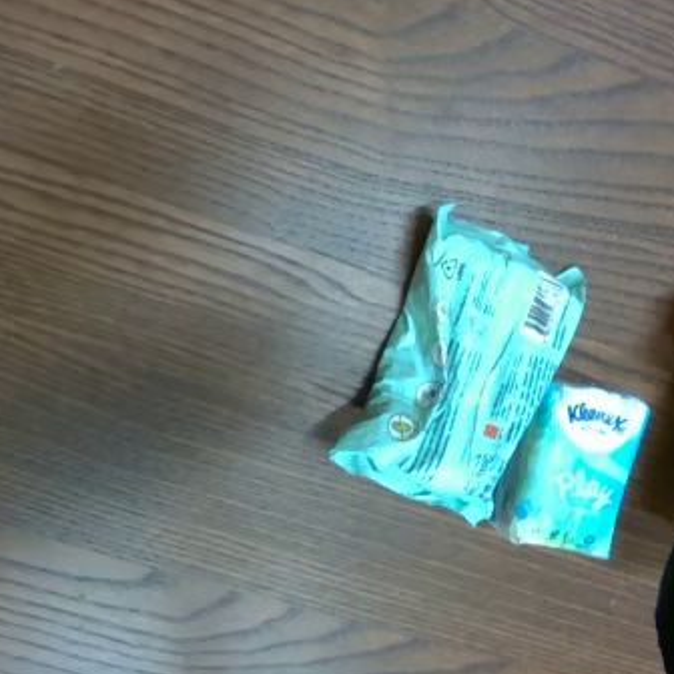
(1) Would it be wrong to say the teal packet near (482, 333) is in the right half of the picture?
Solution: No.
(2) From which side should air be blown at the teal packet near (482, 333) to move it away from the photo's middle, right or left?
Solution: Left.
